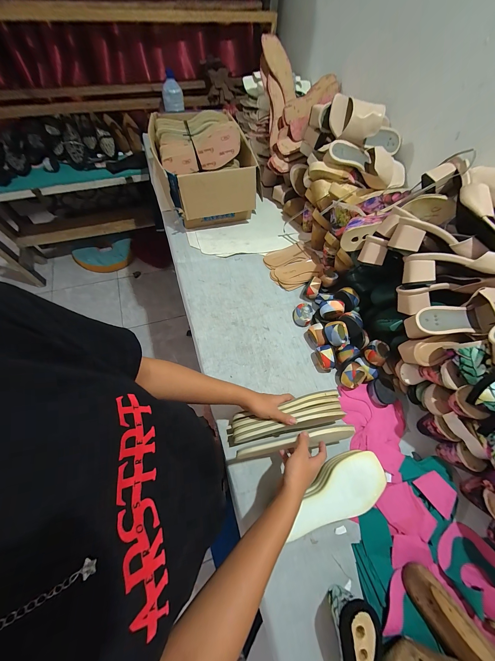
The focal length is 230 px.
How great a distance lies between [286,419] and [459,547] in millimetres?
436

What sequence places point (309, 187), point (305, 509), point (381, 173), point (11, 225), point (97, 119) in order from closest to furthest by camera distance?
1. point (305, 509)
2. point (381, 173)
3. point (309, 187)
4. point (97, 119)
5. point (11, 225)

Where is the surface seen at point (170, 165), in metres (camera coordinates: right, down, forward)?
(-0.231, -0.492, 0.688)

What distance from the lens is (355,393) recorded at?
58.0 cm

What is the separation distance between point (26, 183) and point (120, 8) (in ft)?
2.300

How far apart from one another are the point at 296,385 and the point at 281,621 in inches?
16.47

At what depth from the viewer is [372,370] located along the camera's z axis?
1.858ft

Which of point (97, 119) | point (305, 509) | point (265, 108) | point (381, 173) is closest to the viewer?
point (305, 509)

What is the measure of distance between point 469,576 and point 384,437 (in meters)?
0.253

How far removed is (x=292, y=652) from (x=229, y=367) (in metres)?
0.509

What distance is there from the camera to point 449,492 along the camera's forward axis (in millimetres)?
472

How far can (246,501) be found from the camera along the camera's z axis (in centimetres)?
46.8

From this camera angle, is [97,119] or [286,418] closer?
[286,418]

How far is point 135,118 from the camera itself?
1.109 metres

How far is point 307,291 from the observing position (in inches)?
26.59

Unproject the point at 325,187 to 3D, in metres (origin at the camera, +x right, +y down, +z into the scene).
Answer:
(0.221, -0.408, 0.655)

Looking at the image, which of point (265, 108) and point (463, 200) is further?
point (265, 108)

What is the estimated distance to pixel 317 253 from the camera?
2.541ft

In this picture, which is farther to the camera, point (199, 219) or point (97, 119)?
point (97, 119)

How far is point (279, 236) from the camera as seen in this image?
79.7 centimetres

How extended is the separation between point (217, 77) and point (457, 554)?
174.5 centimetres

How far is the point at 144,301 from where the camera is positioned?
1.469m

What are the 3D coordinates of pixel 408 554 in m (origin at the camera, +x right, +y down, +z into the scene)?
(0.307, 0.426, 0.439)
